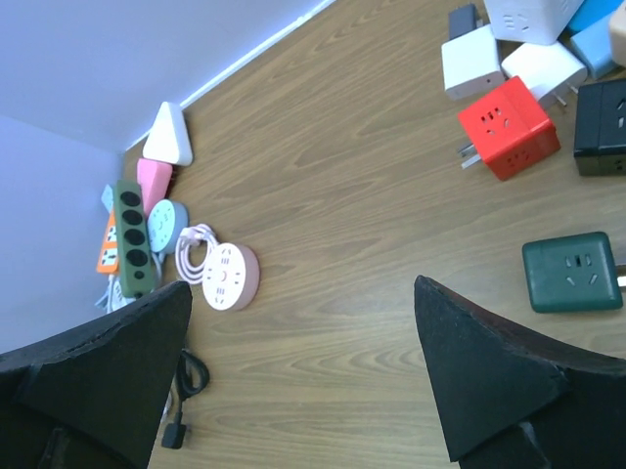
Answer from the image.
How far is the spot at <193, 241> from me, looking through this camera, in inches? ~25.8 in.
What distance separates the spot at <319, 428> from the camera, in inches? ~18.0 in.
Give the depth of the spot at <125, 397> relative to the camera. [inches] ~3.9 in.
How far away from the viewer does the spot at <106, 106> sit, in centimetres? ~80.4 cm.
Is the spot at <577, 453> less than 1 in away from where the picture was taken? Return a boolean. False
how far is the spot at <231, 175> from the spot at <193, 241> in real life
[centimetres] ~13.0 cm.
